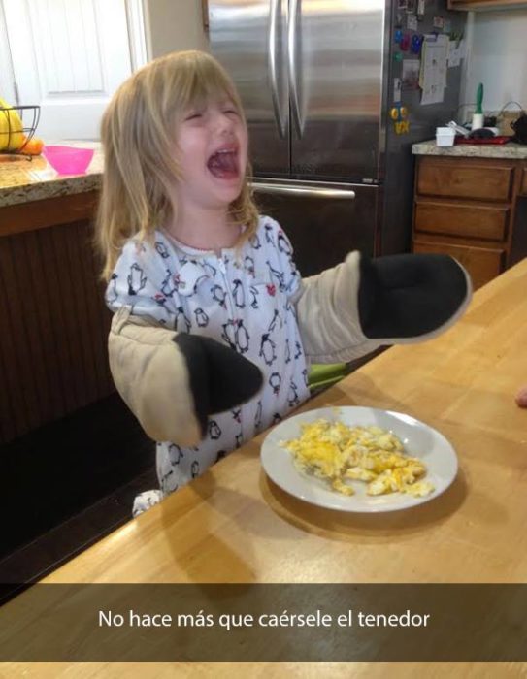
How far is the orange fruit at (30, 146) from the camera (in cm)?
209.2
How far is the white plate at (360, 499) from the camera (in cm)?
69.7
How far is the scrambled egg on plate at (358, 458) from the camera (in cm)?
69.9
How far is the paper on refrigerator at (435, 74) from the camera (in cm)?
279.1
